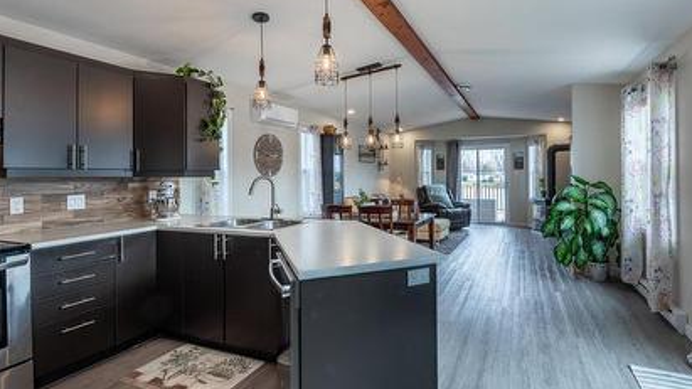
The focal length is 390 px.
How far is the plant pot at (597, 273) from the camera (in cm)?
456.6
